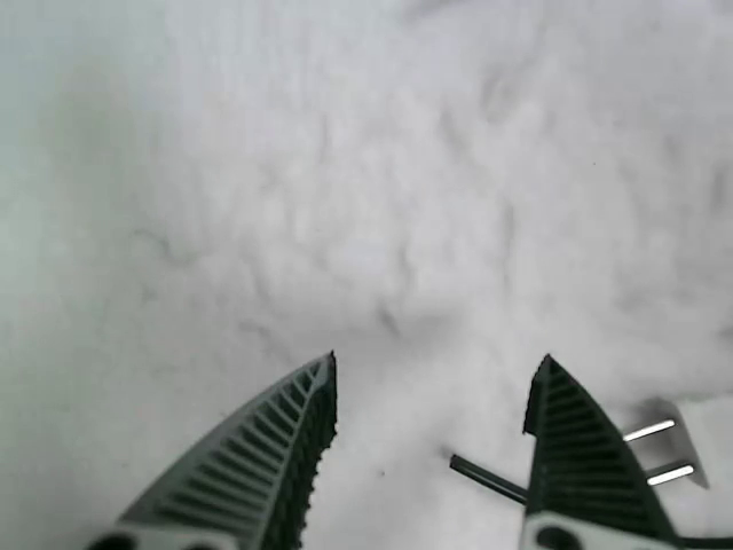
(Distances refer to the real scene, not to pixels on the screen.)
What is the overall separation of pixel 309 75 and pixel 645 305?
0.105m

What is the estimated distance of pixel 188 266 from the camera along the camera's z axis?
0.147 meters

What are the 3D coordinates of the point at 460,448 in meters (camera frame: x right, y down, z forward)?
(0.028, 0.047, 0.138)

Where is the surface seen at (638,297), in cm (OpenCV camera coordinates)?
(7.1, 0.7, 13.1)

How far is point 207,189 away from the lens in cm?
14.5

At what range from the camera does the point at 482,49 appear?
134mm

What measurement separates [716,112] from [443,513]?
0.122 metres

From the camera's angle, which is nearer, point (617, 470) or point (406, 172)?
point (617, 470)

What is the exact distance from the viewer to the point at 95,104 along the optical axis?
0.149 meters

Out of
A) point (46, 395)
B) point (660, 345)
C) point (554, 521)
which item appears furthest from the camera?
point (46, 395)

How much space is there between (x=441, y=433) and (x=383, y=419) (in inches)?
0.62

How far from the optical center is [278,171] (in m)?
0.143

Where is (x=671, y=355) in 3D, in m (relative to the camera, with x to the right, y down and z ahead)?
(0.079, 0.022, 0.130)

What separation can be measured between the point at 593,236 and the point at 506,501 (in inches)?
2.83

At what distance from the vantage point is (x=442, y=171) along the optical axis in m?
0.137

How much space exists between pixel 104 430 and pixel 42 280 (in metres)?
0.047

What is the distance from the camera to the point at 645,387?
13.1 centimetres

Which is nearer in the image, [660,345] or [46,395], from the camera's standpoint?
[660,345]

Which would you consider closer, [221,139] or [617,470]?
[617,470]

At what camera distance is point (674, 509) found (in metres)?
0.130

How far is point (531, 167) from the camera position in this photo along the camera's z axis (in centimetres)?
13.4

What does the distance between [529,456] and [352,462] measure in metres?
0.046

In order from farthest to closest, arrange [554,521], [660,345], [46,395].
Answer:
[46,395] → [660,345] → [554,521]
